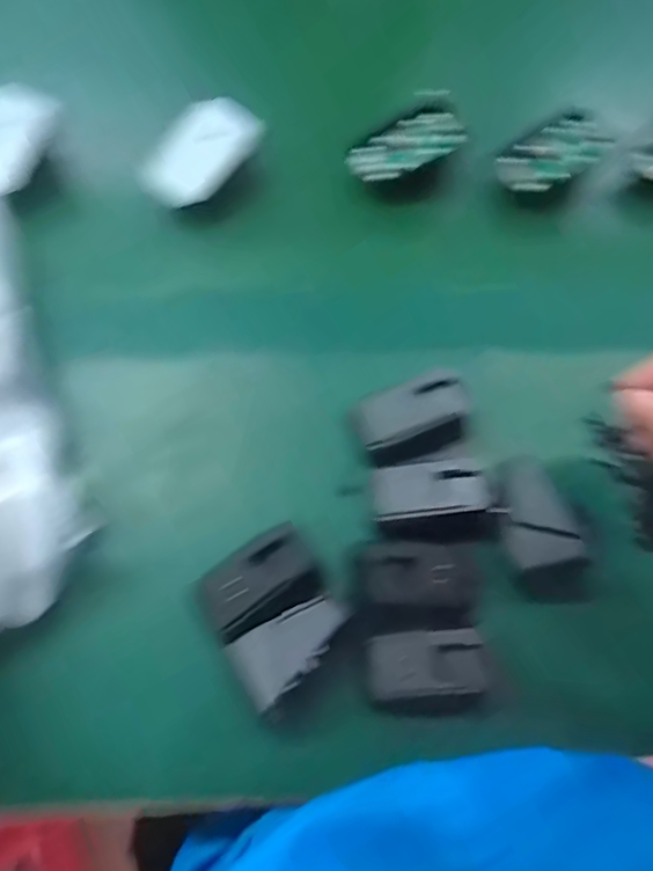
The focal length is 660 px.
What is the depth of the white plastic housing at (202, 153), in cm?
43.0
